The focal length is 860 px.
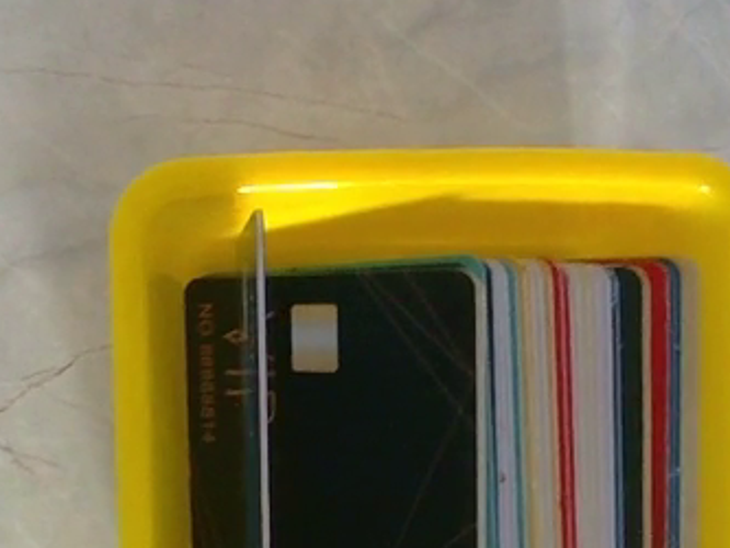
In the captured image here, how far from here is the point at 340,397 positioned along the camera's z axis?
12.8 centimetres

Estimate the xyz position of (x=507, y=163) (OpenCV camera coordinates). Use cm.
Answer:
(2.0, -1.6, 13.0)

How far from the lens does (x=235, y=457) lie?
13.2 cm

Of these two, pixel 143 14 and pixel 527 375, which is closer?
pixel 527 375

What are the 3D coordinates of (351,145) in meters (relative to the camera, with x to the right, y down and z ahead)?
(-0.003, -0.024, 0.164)

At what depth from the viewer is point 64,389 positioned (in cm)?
15.2

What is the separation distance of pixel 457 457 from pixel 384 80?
74 millimetres

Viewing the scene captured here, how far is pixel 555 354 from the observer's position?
0.13 m

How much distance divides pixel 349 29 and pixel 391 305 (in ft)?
0.20

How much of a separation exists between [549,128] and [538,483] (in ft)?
0.24

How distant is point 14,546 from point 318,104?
100 mm

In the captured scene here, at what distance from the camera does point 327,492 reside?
12.8cm

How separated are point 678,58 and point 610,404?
7.8cm

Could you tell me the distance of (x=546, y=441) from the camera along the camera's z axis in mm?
131

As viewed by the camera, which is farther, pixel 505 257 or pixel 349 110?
pixel 349 110

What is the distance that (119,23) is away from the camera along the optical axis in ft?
0.51

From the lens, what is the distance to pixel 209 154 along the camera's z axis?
0.524 feet

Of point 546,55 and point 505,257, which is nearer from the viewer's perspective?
point 505,257

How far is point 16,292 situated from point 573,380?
0.319 feet

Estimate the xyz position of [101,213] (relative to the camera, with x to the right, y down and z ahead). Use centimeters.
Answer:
(-4.8, -1.1, 15.5)

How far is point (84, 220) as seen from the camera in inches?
6.08
